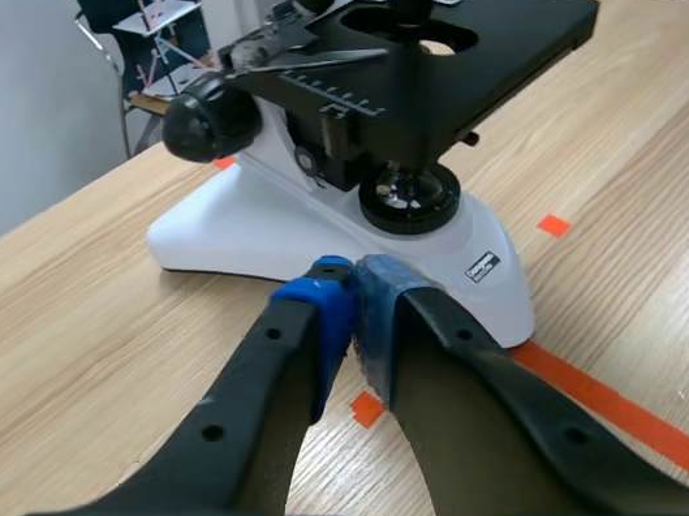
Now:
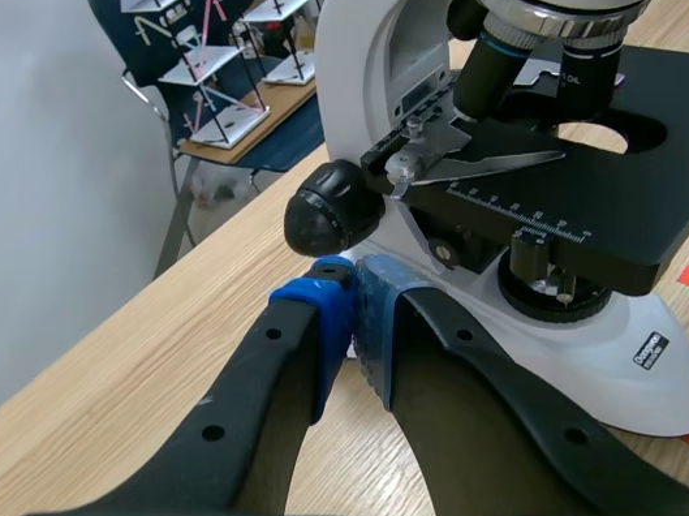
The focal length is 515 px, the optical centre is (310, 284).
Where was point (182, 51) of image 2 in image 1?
[141, 1]
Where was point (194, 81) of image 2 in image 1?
[147, 30]
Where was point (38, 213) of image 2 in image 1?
out of view
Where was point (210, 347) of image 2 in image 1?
[103, 260]
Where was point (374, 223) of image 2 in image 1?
[249, 133]
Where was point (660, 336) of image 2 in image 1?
[493, 255]
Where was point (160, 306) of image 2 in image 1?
[63, 223]
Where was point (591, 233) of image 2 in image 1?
[385, 110]
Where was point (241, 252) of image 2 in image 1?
[151, 179]
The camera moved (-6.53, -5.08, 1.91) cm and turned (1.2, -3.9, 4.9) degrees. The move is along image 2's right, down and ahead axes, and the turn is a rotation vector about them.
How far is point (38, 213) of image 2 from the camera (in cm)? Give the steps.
Match in image 1: out of view, so can't triangulate
Depth by eye ≈ 117.7 cm
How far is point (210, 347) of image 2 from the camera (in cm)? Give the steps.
Match in image 1: (103, 260)
Lens distortion: small
Without the rotation = (103, 260) rotated by (-1.2, 3.9, -4.9) degrees = (142, 287)
Shift in x = 142 - 210 = -68 px
Pixels from centre = 142 - 310 = -168 px
Depth = (focal length · move right - pixels from centre · move ahead) / shift = (515 · (-6.53) - (-168) · 1.91) / (-68) = (-3362.95 - (-320.88)) / (-68) = -3042.07 / (-68) = 44.7 cm
